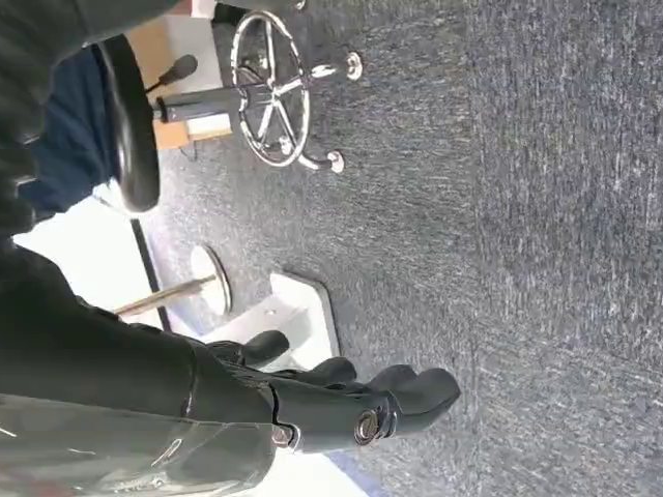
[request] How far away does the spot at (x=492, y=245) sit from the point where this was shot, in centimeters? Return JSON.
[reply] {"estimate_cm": 67.9}
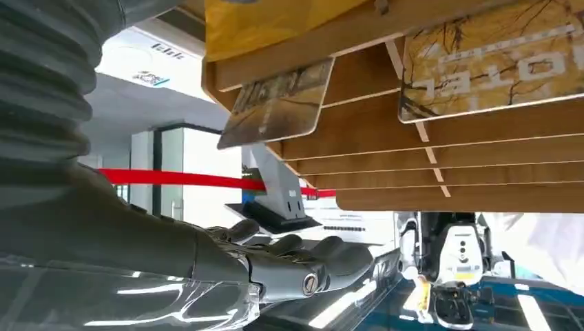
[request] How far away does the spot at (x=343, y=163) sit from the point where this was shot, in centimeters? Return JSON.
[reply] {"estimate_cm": 22.4}
